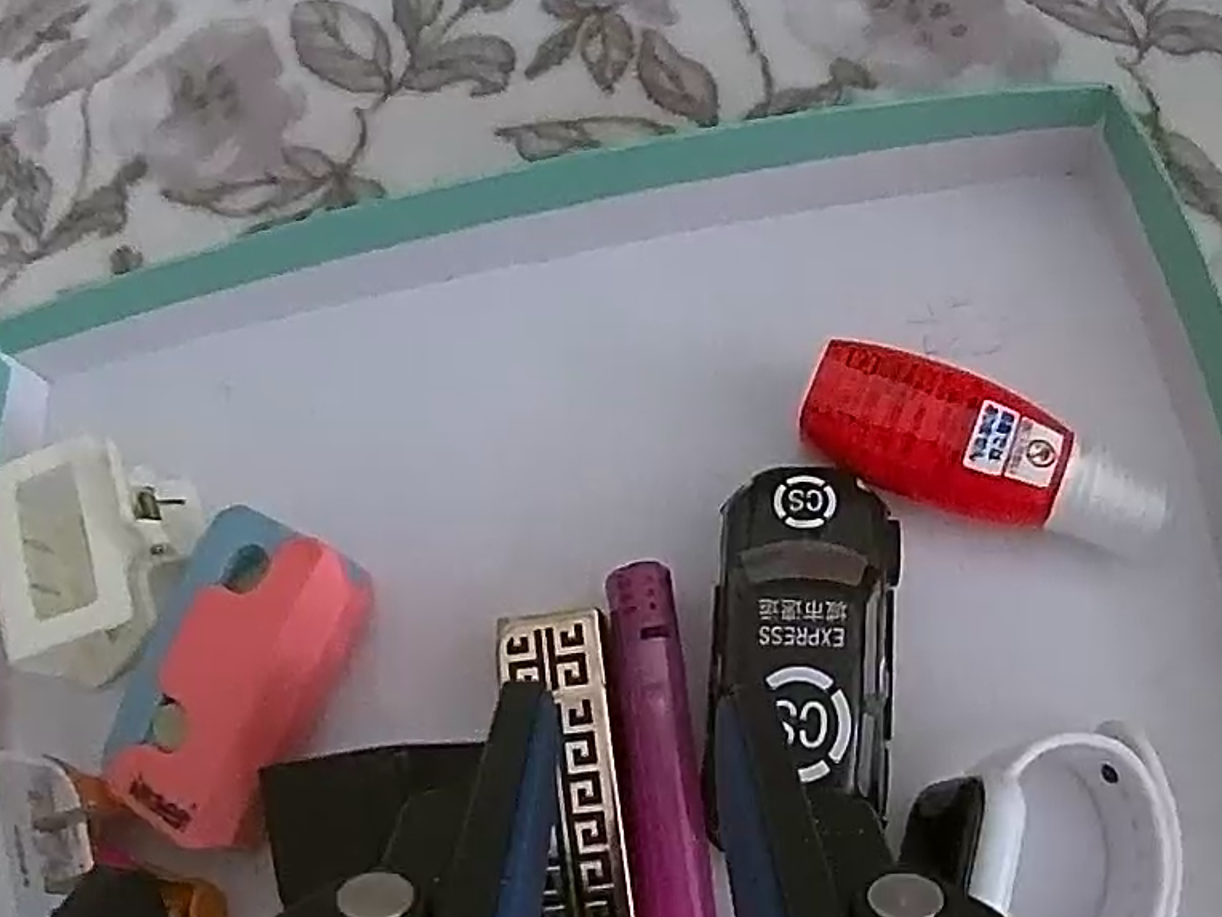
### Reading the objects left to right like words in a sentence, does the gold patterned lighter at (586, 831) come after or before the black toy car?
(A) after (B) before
B

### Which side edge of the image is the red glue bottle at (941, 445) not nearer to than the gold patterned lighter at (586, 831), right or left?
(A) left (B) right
A

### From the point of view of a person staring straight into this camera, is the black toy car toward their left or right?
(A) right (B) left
B

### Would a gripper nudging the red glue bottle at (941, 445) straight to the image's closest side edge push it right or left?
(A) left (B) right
B

